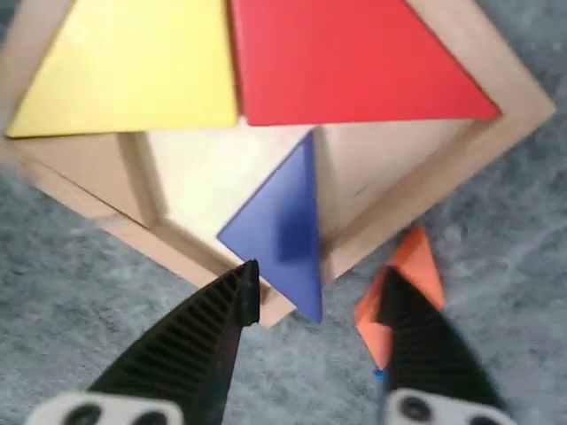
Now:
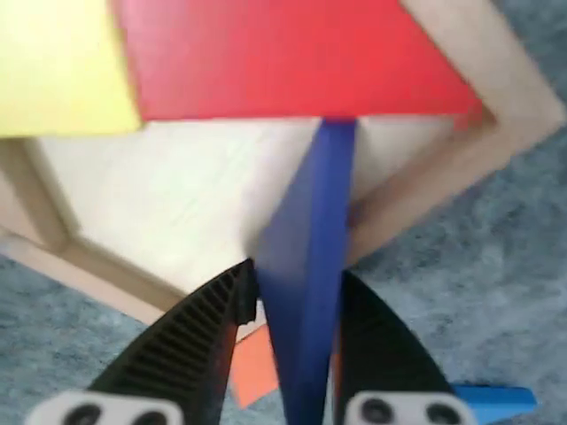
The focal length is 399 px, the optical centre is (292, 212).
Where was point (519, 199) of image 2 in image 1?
[473, 191]
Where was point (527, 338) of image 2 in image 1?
[475, 320]
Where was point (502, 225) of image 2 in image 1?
[459, 212]
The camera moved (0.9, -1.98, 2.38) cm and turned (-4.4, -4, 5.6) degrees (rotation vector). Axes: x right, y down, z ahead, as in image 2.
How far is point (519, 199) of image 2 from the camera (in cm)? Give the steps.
In image 1: (473, 191)
Lens distortion: small
Corrected for the turn = (473, 191) rotated by (4.4, 4, -5.6) degrees = (505, 139)
Disparity in y = 139 - 199 = -60 px
Pixels from centre = 139 - 212 = -73 px
Depth = (focal length * move down - pixels from centre * move ahead) / disparity = (399 * (-1.98) - (-73) * 2.38) / (-60) = (-790.02 - (-173.74)) / (-60) = -616.28 / (-60) = 10.3 cm
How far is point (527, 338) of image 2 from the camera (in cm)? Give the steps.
In image 1: (475, 320)
Lens distortion: small
Corrected for the turn = (475, 320) rotated by (4.4, 4, -5.6) degrees = (515, 271)
Disparity in y = 271 - 338 = -67 px
Pixels from centre = 271 - 212 = 59 px
Depth = (focal length * move down - pixels from centre * move ahead) / disparity = (399 * (-1.98) - 59 * 2.38) / (-67) = (-790.02 - 140.42) / (-67) = -930.44 / (-67) = 13.9 cm
